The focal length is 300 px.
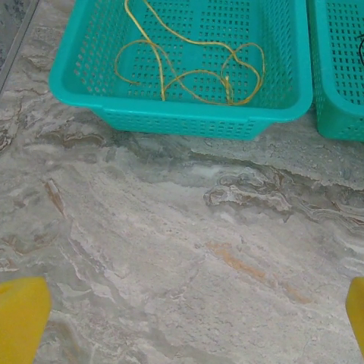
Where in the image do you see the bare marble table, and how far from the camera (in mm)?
(175, 250), 336 mm

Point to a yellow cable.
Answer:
(227,79)

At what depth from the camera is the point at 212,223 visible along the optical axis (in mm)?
346

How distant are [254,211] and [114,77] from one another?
0.849 ft

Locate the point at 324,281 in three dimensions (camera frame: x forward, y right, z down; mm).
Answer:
(316, 156, 109)

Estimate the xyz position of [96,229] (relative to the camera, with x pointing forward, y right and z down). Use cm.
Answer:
(34.8, -9.9, 5.5)

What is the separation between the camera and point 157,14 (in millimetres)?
477

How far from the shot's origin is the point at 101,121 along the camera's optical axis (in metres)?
0.406

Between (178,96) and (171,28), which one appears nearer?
(178,96)

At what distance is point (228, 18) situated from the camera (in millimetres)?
469

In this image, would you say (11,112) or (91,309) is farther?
(11,112)

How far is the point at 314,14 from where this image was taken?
33.5 cm

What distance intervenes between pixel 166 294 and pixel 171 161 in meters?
0.159

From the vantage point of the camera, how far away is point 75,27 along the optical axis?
0.327 metres

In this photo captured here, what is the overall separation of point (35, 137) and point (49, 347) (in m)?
0.253

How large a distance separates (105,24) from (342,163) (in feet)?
1.154

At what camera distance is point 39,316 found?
92mm

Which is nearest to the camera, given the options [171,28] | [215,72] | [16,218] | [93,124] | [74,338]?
[74,338]

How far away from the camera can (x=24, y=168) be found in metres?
0.382
